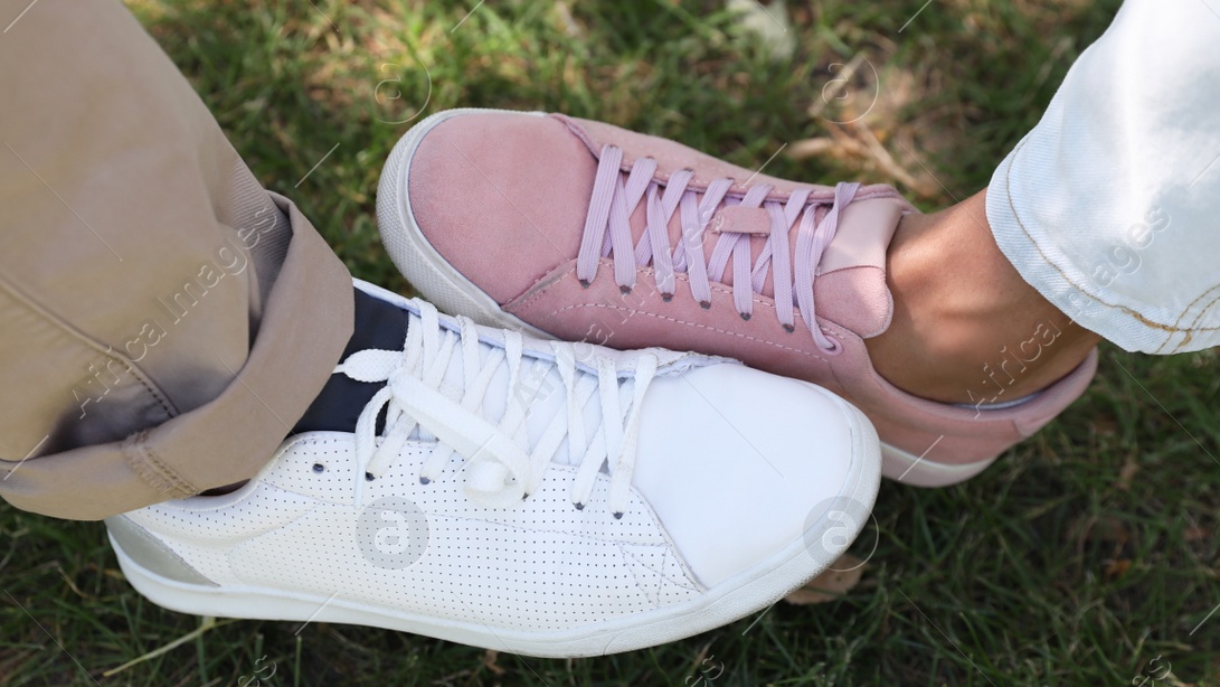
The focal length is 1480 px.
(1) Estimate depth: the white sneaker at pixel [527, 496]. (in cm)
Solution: 52.2
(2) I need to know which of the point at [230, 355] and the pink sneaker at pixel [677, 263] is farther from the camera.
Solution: pink sneaker at pixel [677, 263]
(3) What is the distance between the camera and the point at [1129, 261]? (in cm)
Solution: 43.7
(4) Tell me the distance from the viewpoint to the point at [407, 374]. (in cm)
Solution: 50.7
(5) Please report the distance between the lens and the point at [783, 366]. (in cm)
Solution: 56.0
